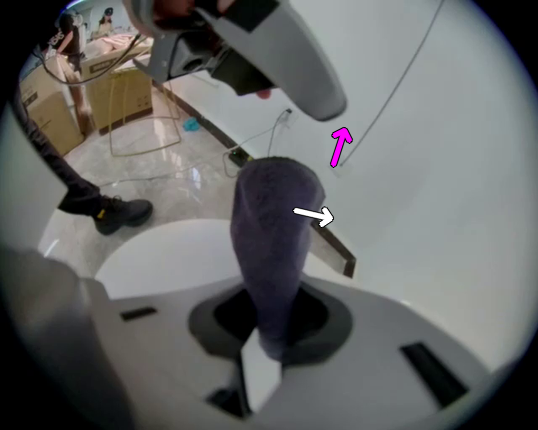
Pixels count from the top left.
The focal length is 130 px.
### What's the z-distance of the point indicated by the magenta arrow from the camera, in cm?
42.0 centimeters.

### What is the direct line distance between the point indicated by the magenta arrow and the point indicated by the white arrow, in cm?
46.1 centimeters.

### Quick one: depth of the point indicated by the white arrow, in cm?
69.3 centimeters.

